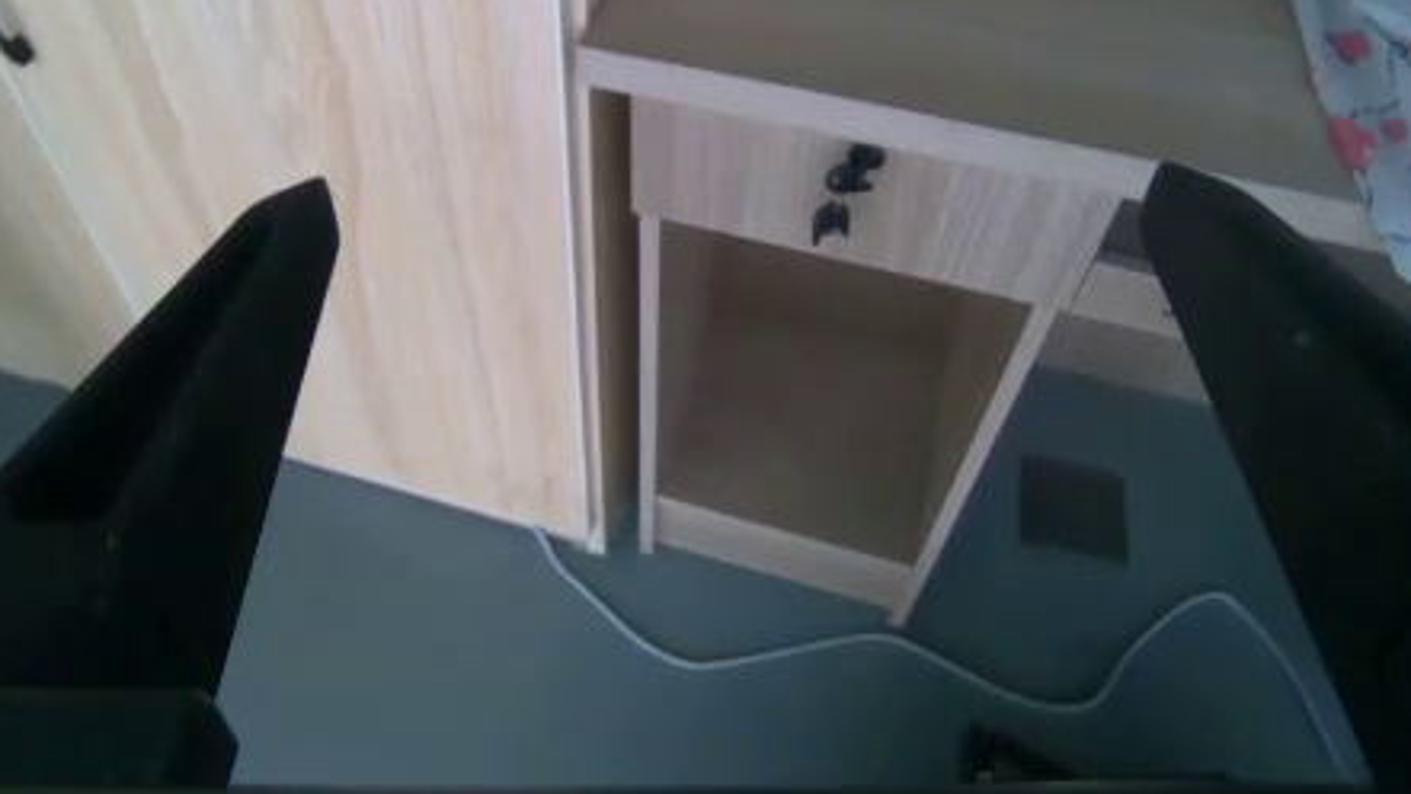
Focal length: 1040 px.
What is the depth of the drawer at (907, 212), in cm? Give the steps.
Real size: about 26.8 cm
Edges: (634, 152), (1093, 254)
Size in the image = sqrt((1093 - 634)^2 + (254 - 152)^2) = 470 px
Distance from the camera = focal length * real size / size in the image = 1040 * 26.8 / 470 = 59.3 cm
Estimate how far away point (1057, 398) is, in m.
1.136
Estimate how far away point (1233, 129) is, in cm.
53.3
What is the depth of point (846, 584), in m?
0.990
